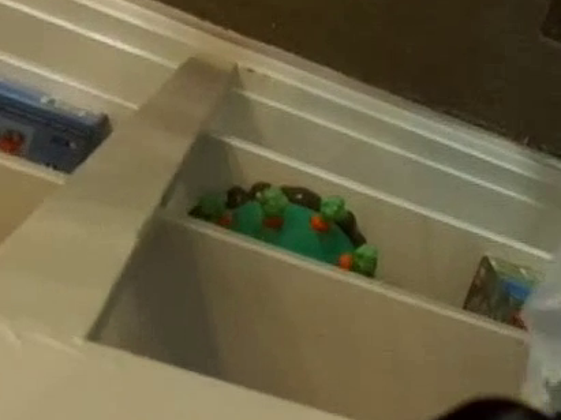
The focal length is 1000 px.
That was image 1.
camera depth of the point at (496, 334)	64.3 cm
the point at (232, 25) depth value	130.7 cm
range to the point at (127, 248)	45.5 cm
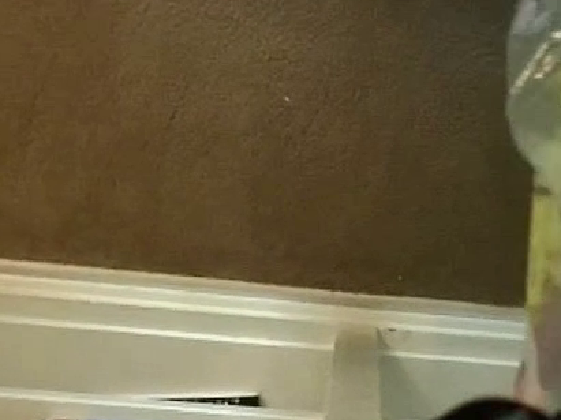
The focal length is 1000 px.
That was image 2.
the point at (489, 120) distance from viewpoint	125.1 cm
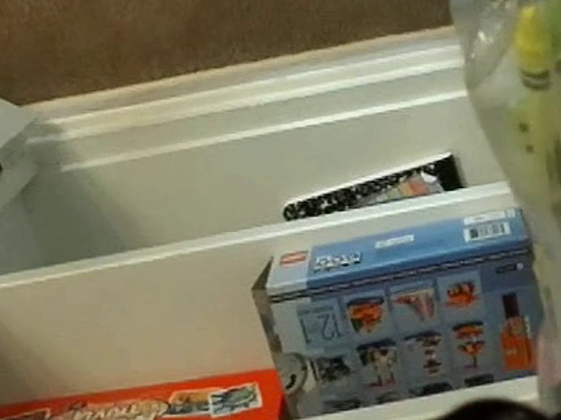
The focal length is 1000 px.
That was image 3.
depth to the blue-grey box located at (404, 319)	71.9 cm
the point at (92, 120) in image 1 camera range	85.1 cm
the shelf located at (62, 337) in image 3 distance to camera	82.8 cm
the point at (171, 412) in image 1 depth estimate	27.0 cm
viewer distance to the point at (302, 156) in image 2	127.0 cm
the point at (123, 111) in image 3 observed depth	112.8 cm
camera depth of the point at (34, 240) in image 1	43.1 cm
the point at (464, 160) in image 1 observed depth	125.9 cm
